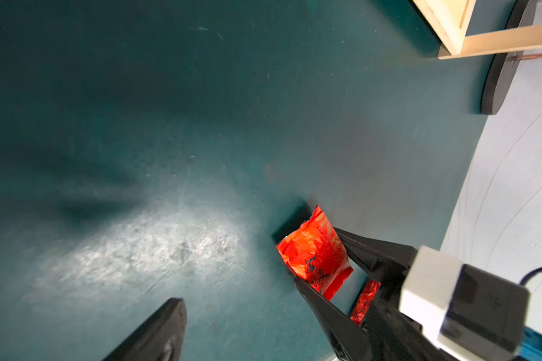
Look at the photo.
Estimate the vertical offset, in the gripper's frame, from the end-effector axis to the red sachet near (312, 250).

down: 45 millimeters

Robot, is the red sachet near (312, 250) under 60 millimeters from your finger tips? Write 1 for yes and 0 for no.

0

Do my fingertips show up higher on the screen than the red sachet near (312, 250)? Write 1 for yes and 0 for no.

0

